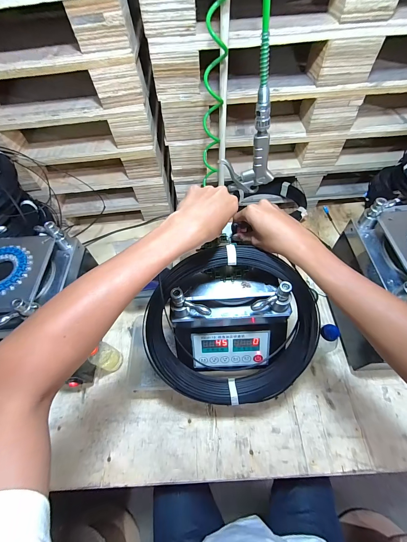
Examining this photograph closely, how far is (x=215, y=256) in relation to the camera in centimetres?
38.7

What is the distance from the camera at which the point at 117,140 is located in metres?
0.757

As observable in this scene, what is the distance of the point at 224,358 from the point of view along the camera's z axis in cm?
49.3

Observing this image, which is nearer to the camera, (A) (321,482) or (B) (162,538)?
(B) (162,538)

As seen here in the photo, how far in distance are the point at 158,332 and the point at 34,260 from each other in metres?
0.288

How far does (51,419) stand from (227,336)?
0.466m

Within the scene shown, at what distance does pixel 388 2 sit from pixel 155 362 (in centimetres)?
90.1

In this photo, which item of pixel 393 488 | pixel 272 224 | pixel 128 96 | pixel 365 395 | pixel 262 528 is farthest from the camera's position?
pixel 393 488

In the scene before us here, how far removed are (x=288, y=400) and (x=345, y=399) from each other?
0.129 meters

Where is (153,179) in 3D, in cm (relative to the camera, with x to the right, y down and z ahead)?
(-18.6, -34.1, 90.0)

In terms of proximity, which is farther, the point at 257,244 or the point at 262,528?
the point at 262,528

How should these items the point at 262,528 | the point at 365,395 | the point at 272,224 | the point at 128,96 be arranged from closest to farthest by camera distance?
the point at 272,224 → the point at 262,528 → the point at 365,395 → the point at 128,96

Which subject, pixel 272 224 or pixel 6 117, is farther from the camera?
pixel 6 117

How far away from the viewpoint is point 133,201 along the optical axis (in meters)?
1.037

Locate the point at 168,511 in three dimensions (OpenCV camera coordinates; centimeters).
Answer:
(-7.7, 52.9, 53.2)

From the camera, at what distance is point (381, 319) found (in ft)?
0.963

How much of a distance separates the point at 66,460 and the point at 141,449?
164mm

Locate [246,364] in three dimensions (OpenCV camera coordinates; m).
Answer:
(0.087, 0.192, 0.493)

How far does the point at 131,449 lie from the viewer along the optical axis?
526mm

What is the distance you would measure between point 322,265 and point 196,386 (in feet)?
1.046

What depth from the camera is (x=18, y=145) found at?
804mm

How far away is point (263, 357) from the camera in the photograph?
489 millimetres

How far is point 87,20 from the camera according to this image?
1.791ft
